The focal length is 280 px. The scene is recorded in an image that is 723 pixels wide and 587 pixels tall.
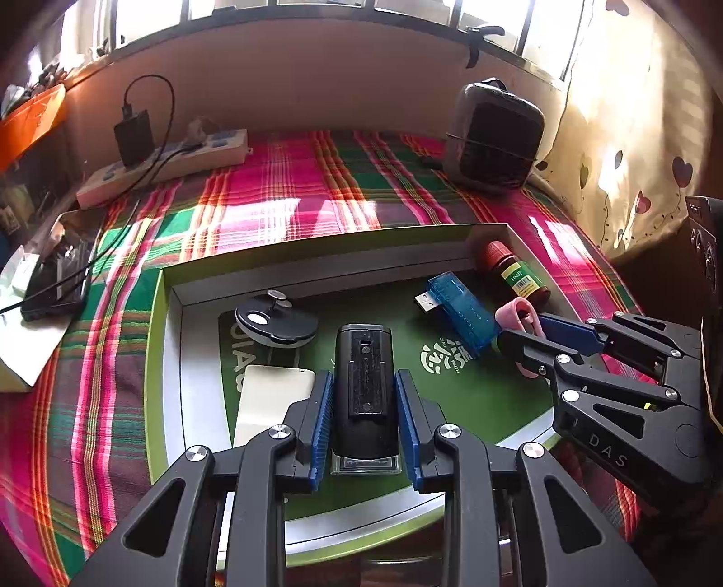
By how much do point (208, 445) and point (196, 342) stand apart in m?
0.060

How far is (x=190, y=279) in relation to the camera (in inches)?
5.49

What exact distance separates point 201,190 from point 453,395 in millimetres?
292

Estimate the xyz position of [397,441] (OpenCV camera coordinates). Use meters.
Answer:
(0.014, 0.054, 0.101)

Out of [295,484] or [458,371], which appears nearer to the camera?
[295,484]

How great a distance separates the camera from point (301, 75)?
301 millimetres

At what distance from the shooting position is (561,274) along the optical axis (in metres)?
0.231

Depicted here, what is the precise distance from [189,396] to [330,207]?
18.8 cm

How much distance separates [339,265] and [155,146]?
422mm

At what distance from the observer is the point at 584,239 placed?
0.300 metres

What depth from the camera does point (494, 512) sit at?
4.5cm

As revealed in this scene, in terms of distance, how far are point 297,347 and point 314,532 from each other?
9.1 cm

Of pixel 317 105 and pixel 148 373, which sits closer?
pixel 148 373

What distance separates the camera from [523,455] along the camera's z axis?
61 mm

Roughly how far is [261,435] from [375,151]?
366mm

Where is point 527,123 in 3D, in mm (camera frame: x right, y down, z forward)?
(191, -210, 225)

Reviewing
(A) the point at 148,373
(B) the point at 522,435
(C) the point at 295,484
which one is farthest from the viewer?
(B) the point at 522,435

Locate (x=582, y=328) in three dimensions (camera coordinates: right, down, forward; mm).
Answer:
(129, 12, 124)

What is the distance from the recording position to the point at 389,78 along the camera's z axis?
0.326 m

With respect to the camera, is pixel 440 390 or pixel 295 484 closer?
pixel 295 484

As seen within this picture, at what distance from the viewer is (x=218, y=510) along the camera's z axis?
57 mm

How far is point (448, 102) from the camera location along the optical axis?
365 mm

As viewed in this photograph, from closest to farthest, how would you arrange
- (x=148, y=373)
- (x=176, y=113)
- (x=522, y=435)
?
(x=148, y=373) < (x=522, y=435) < (x=176, y=113)
